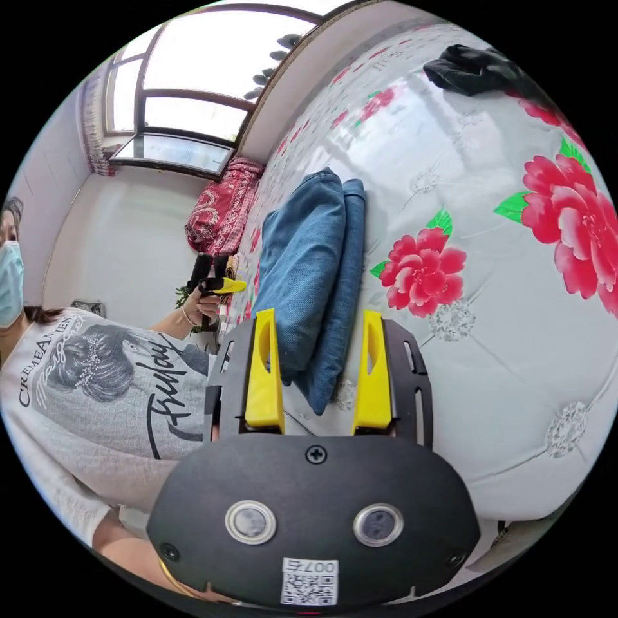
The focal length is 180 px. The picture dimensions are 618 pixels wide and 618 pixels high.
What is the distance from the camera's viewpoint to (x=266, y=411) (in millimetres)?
62

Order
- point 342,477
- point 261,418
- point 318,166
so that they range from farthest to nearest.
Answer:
point 318,166 → point 261,418 → point 342,477

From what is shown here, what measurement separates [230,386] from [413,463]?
0.07 metres

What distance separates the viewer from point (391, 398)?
0.06 m

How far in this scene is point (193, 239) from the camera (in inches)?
62.78

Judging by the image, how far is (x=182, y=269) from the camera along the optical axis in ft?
5.39

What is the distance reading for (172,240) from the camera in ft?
5.10

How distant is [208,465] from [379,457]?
0.05m

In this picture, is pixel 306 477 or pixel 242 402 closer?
pixel 306 477

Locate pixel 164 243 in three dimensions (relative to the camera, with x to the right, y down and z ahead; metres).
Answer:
(-1.623, -0.806, 1.512)

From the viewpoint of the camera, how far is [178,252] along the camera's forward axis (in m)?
1.60

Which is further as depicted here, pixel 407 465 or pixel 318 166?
pixel 318 166

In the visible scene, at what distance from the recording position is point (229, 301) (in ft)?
3.78

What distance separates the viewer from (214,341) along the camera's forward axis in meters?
1.67

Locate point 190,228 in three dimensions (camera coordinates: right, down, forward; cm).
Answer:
(-125.5, -90.1, 150.1)

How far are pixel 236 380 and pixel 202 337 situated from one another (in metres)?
1.88

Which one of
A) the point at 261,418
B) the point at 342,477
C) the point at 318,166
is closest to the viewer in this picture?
the point at 342,477

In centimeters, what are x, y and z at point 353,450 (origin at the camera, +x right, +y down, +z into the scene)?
(1.2, 4.0, 4.4)

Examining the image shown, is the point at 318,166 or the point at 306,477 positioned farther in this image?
the point at 318,166

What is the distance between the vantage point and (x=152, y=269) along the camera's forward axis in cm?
146.6

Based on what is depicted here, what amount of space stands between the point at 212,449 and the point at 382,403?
0.06 m

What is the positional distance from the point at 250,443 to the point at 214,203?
2.01 m

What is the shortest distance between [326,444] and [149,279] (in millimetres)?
2280
